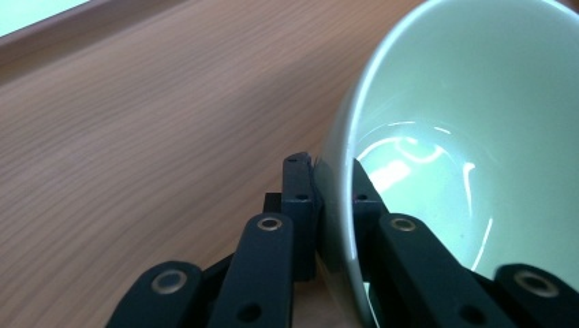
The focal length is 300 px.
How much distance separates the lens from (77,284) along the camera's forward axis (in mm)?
99

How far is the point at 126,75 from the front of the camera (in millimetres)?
117

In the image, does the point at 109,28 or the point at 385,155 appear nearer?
the point at 109,28

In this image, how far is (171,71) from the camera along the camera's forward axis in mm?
122

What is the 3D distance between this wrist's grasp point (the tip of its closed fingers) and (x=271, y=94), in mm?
47

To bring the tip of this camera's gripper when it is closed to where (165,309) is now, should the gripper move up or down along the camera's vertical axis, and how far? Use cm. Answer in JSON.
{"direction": "down", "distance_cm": 1.8}

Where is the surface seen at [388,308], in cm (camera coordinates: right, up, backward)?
(2.2, -3.3, -6.7)

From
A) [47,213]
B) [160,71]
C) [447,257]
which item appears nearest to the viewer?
[447,257]

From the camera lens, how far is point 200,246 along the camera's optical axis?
113 mm

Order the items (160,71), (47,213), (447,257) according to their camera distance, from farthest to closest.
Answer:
(160,71) → (47,213) → (447,257)

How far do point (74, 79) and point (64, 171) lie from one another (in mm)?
35

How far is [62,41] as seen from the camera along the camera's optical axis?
0.356 feet

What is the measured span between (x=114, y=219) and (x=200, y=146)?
40 millimetres

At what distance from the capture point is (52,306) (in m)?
0.096

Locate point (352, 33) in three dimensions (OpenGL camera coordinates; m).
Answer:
(0.033, 0.067, -0.152)

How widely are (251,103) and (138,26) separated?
0.055 m

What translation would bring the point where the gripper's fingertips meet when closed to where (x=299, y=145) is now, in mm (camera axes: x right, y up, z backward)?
(-5, 16, -18)

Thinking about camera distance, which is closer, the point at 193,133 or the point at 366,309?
the point at 366,309

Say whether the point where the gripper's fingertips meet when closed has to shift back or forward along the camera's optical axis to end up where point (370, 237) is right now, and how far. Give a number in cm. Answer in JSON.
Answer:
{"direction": "back", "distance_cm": 3.8}

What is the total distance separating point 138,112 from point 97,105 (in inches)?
0.57

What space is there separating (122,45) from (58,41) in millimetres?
21

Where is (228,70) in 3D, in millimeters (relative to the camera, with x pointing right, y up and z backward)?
(-27, 41, -129)

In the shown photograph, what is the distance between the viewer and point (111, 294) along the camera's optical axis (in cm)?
10.2

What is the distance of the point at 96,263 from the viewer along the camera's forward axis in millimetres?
102

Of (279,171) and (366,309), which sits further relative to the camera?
(279,171)

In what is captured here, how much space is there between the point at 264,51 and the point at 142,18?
0.170 ft

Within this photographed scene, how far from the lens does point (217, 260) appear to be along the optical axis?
0.372ft
